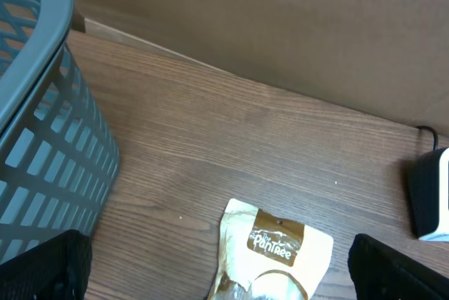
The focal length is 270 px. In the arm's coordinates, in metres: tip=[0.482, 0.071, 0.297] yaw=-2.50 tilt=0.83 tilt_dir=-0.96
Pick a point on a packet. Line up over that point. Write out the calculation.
Packet: pixel (274, 252)
Where the gripper would land: (208, 255)
Offset right in the picture ≈ 0.088 m
Offset up in the picture ≈ 0.003 m
Picture right, in the arm's axes = (cos(yaw), sin(yaw)) = (cos(-2.50), sin(-2.50)) = (-0.801, -0.598)
Picture up, in the arm's axes = (-sin(yaw), cos(yaw)) = (0.598, -0.801)
Move = offset right × picture right + offset up × picture up = 0.088 × (-0.801, -0.598) + 0.003 × (0.598, -0.801) = (-0.069, -0.055) m
New position = tip + move = (0.482, 0.071) + (-0.069, -0.055) = (0.413, 0.016) m
Distance to move = √((-0.069)² + (-0.055)²) = 0.088 m
Lined up before moving (within 0.02 m)? 0.088 ≥ 0.02, so no
